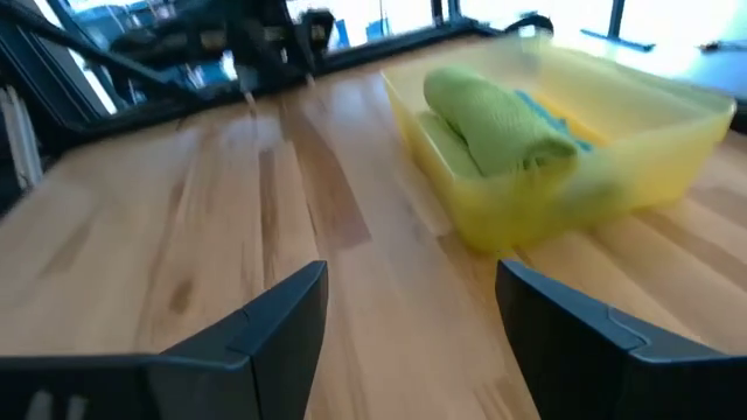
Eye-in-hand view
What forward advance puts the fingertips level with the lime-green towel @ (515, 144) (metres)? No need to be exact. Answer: 0.14 metres.
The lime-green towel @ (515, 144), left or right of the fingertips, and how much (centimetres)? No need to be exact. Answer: 7 centimetres to the right.
